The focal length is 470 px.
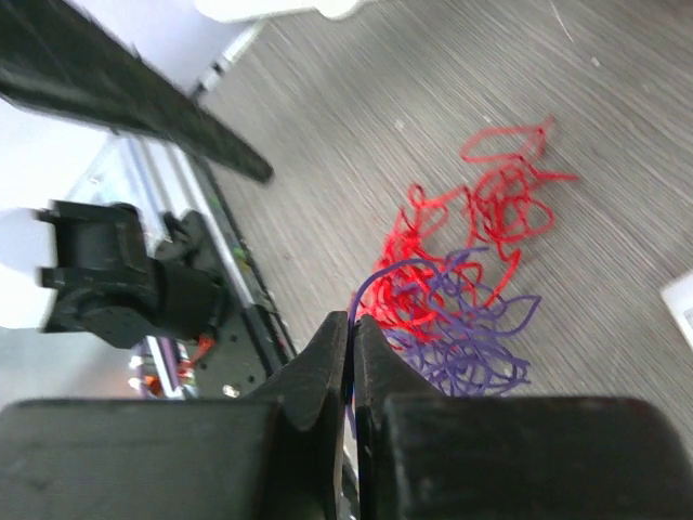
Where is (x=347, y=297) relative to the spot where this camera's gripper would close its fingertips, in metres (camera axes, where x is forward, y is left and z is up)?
(0.203, 0.000, -0.008)

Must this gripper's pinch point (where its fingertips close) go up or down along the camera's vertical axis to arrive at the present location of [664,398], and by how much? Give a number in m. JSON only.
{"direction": "down", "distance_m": 0.051}

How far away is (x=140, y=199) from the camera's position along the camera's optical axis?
0.524 meters

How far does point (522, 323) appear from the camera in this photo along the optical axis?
0.913 ft

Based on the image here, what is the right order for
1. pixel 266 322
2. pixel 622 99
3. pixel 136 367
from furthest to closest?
1. pixel 136 367
2. pixel 266 322
3. pixel 622 99

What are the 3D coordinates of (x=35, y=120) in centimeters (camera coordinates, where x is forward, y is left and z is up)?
(54.0, 35.5, 15.9)

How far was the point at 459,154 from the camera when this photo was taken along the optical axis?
329mm

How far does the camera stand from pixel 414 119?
0.357 metres

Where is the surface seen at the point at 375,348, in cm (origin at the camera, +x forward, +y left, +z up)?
(10.8, -0.7, -2.0)

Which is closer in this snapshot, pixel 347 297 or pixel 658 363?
pixel 658 363

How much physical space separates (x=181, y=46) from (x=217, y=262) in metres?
0.293

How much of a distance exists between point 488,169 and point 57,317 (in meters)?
0.296

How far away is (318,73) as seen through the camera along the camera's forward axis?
0.426 meters

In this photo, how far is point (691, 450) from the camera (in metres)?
0.222

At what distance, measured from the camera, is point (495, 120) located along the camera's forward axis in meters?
0.320

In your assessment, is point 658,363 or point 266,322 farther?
point 266,322

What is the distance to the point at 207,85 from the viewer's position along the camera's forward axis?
21.54 inches

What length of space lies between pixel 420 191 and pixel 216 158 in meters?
0.237

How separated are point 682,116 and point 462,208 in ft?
0.440

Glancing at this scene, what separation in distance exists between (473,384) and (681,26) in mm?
245

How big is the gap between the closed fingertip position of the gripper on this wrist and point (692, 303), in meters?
0.163

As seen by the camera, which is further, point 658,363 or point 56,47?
point 658,363

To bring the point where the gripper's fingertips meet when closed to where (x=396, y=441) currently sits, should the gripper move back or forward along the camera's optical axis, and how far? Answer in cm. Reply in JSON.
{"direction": "back", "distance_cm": 11.7}

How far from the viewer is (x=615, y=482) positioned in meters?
0.029

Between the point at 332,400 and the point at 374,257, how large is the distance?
0.271 m

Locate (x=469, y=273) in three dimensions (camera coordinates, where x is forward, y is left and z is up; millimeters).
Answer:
(304, -80, -9)

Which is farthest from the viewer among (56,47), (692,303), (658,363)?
(658,363)
